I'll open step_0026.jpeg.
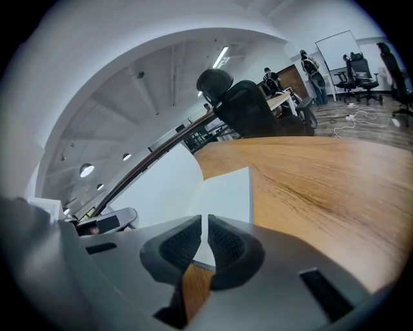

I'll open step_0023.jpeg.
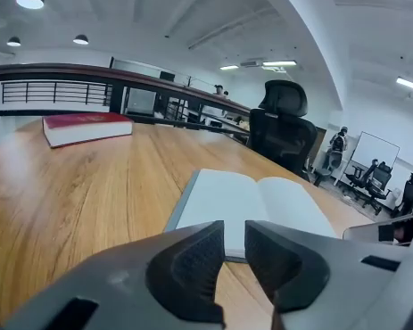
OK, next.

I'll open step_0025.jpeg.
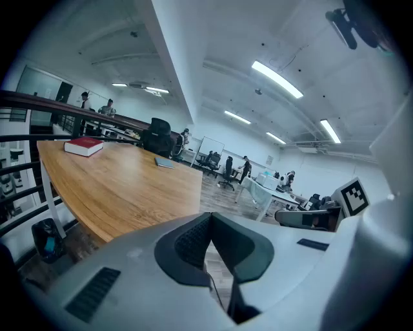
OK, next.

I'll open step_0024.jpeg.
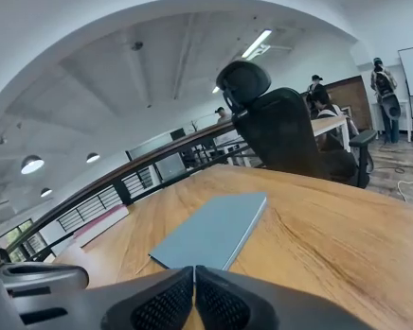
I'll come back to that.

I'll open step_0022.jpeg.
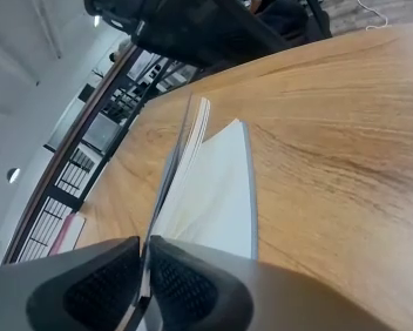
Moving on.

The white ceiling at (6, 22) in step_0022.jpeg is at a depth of 1.163 m.
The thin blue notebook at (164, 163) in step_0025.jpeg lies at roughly 0.774 m from the camera.
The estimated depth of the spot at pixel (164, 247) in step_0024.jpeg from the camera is 0.221 m.
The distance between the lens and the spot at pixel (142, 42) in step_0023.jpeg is 3.583 m.
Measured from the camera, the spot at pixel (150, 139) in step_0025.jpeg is 1.158 m away.
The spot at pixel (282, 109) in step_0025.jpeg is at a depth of 2.582 m.
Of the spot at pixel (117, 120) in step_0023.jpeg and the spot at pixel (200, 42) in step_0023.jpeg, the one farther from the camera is the spot at pixel (200, 42) in step_0023.jpeg.
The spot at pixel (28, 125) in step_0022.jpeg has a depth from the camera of 3.315 m.
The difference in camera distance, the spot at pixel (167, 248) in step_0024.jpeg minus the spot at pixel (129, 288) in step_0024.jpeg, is 0.164 m.
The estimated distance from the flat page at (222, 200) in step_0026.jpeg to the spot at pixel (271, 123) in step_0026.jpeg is 0.513 m.
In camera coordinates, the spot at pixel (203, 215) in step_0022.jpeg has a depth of 0.198 m.
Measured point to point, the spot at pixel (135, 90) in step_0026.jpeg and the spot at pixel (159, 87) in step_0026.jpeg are 1.050 m apart.
